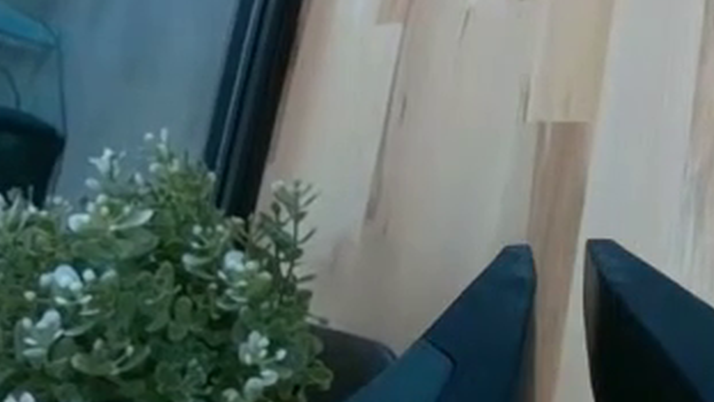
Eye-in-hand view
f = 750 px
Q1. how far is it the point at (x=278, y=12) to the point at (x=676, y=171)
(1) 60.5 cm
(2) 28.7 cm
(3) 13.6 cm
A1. 2

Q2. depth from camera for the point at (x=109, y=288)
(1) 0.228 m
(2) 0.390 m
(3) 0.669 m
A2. 1

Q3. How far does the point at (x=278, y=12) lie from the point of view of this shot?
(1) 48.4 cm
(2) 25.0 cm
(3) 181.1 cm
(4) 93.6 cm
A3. 1

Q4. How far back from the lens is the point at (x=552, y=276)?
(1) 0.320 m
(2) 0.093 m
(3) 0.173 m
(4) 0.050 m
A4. 1

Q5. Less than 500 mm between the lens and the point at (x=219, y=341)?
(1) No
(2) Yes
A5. 2

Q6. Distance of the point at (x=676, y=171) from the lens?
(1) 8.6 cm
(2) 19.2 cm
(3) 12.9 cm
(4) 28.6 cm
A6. 4

